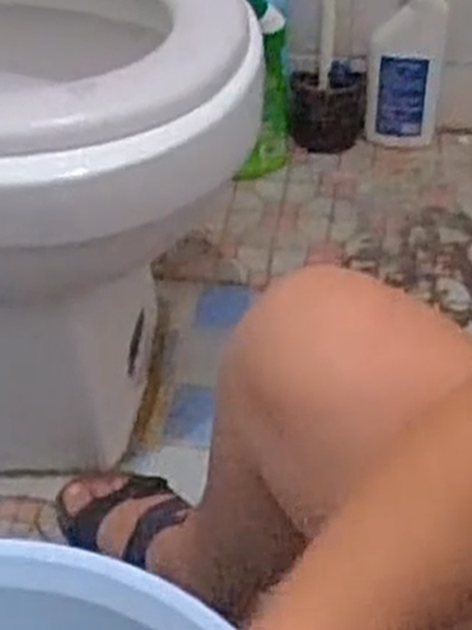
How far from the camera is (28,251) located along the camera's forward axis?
2.301 ft

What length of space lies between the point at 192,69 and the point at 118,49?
0.635ft

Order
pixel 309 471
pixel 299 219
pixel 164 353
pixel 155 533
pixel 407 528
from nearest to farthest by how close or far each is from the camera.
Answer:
1. pixel 407 528
2. pixel 309 471
3. pixel 155 533
4. pixel 164 353
5. pixel 299 219

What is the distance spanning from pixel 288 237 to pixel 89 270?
1.600 ft

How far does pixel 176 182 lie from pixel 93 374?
322 mm

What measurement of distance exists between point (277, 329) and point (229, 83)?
0.28 metres

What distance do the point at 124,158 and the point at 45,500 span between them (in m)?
0.43

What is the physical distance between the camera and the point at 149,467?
98.1cm

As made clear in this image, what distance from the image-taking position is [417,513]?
15.62 inches

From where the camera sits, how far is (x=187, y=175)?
0.70 metres

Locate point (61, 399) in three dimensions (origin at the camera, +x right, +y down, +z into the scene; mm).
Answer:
(-167, 80, 973)

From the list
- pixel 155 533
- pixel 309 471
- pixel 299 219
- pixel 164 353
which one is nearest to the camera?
pixel 309 471

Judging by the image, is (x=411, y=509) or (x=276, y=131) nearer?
(x=411, y=509)

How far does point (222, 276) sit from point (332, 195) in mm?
195

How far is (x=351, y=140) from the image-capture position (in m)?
1.30

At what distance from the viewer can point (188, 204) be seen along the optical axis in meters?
0.72

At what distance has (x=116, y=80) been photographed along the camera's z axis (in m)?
0.68

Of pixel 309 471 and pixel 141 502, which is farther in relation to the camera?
pixel 141 502

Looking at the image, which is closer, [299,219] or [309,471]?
[309,471]

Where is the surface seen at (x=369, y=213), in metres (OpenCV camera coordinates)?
(0.163, -0.124, 1.222)

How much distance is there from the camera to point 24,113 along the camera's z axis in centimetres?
66.2

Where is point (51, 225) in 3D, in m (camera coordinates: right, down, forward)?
(-0.124, -0.060, 0.678)

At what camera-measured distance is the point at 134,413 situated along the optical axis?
3.296ft
